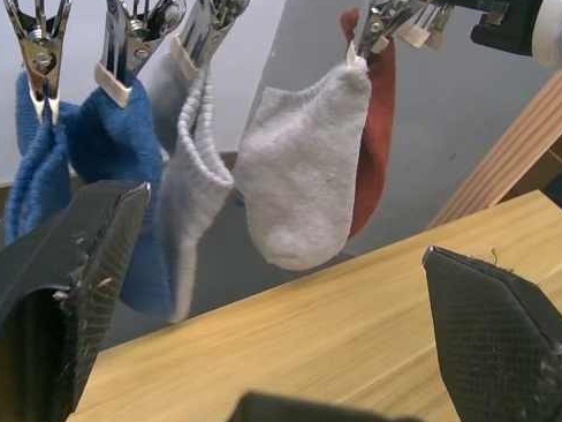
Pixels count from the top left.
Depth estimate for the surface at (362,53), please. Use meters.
0.25 m
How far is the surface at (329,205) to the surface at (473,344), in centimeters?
24 cm
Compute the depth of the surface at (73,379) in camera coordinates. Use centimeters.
7 cm
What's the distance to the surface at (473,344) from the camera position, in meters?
0.09 m
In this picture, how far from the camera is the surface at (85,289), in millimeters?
63 mm
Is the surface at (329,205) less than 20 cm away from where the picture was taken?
No
